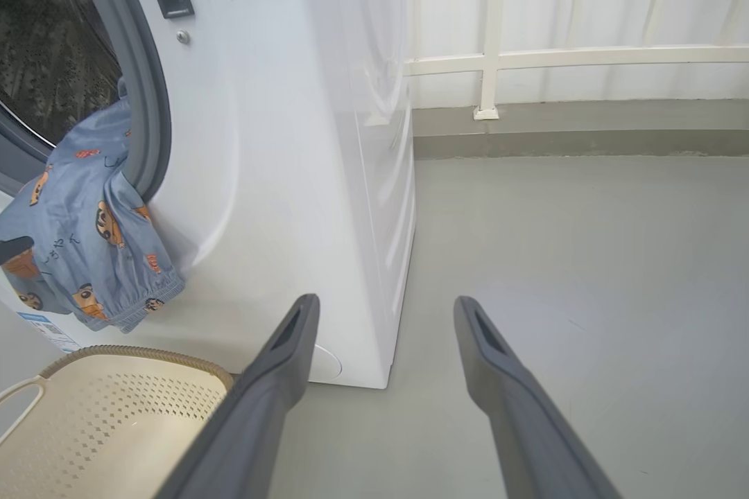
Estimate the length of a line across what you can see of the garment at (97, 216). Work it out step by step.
Real size ≈ 17.6 cm
Edge pixels: (47, 165), (175, 295)
Size in pixels = √((175 - 47)² + (295 - 165)²) = 182 px
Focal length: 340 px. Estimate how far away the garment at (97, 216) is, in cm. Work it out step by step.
Depth = focal length × real size / size in pixels = 340 × 17.6 / 182 = 32.9 cm
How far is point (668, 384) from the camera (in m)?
0.421
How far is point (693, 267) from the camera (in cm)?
55.5
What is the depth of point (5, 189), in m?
0.342
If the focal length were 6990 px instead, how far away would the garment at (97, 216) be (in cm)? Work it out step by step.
Depth = focal length × real size / size in pixels = 6990 × 17.6 / 182 = 676.0 cm
